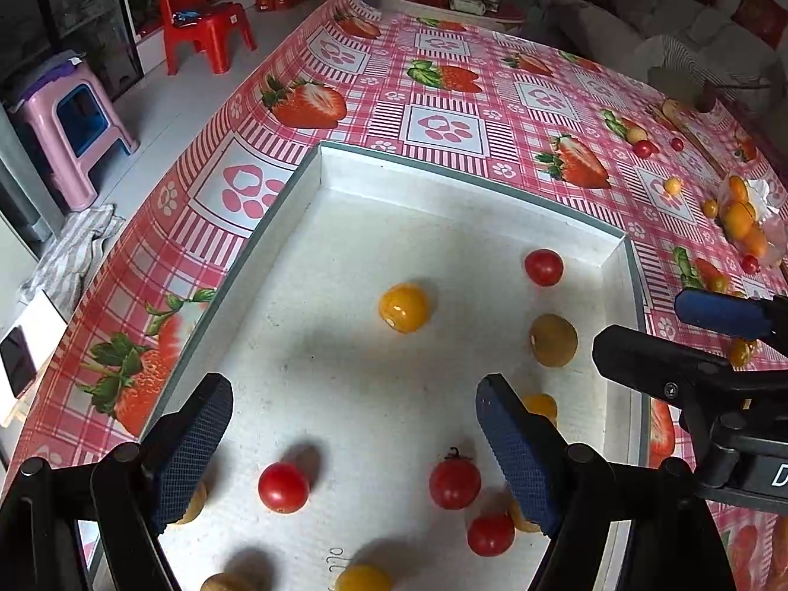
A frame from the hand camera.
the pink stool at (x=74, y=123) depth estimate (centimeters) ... 90.0
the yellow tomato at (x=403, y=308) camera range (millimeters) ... 169
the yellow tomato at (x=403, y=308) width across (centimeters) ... 2.4
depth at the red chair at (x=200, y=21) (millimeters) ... 1312
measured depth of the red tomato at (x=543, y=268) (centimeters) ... 18.8
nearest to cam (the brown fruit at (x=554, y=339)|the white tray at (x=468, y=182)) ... brown fruit
